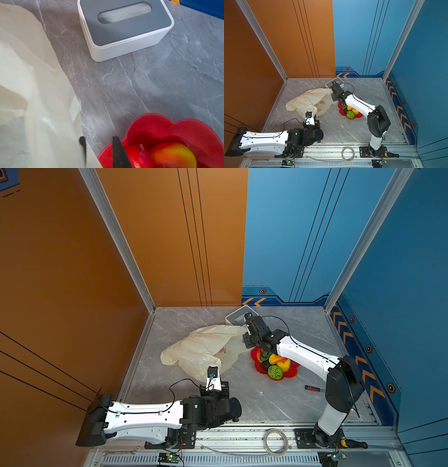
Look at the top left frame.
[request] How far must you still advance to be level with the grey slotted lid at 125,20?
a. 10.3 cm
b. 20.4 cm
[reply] b.
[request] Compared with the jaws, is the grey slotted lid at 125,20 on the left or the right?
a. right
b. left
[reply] a.
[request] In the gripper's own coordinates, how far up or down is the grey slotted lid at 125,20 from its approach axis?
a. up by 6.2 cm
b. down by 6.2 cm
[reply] a.
